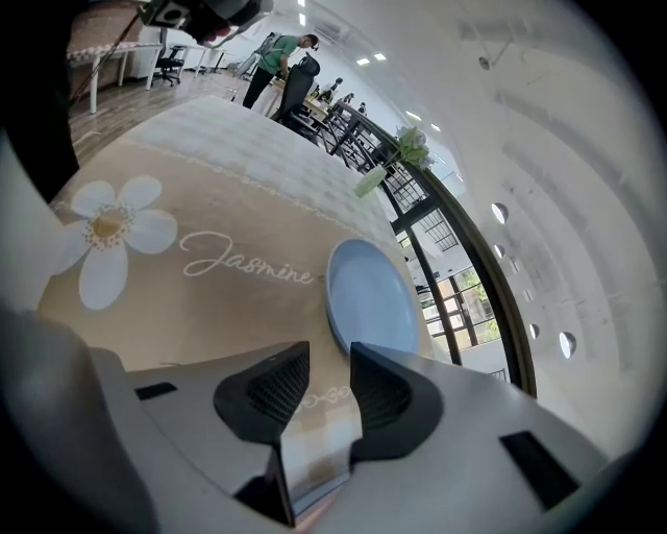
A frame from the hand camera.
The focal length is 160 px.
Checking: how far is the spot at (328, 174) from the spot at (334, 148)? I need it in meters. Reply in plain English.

Straight line: 1.486 metres.

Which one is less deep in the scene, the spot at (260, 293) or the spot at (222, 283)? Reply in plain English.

Closer: the spot at (222, 283)

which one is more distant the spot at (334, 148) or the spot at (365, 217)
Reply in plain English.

The spot at (334, 148) is further away.

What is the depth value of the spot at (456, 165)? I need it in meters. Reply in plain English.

Estimated at 3.333 metres.

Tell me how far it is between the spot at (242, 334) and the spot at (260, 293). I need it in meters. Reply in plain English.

About 0.051 metres, straight-line.

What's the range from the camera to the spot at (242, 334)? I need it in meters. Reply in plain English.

About 0.141 metres.

